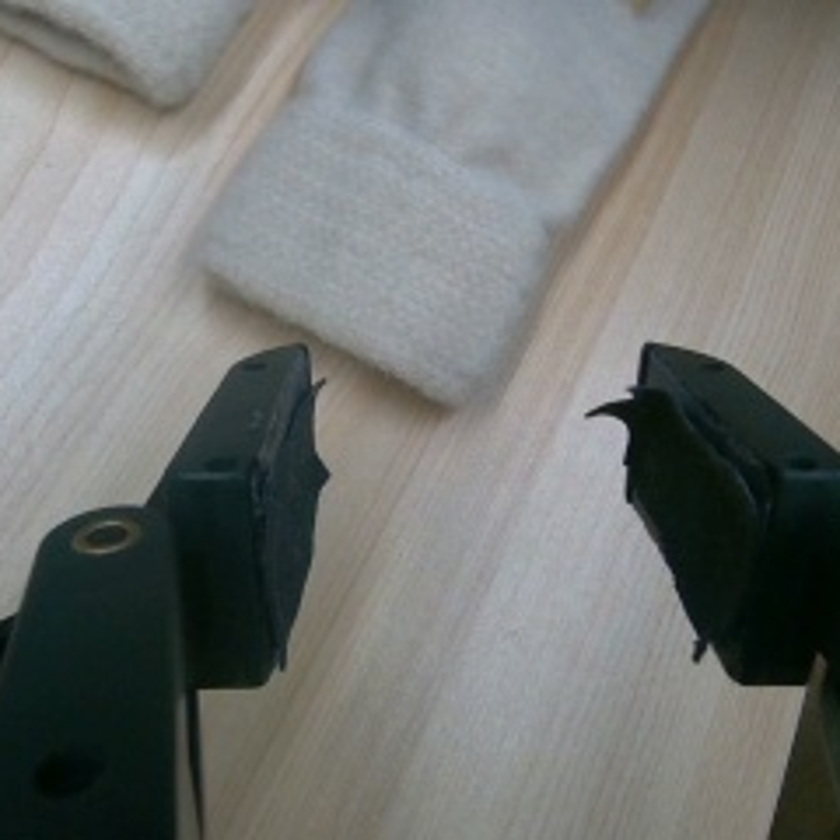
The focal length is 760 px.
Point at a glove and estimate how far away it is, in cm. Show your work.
Position in the image: (432, 159)
Edges: (312, 60), (578, 207)
Apparent size = √((578 - 312)² + (207 - 60)²) = 304 px
True size ≈ 7.7 cm
Depth = focal length · true size / apparent size = 760 · 7.7 / 304 = 19.2 cm
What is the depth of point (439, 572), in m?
0.173
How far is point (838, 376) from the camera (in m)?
0.215
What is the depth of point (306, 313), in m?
0.168
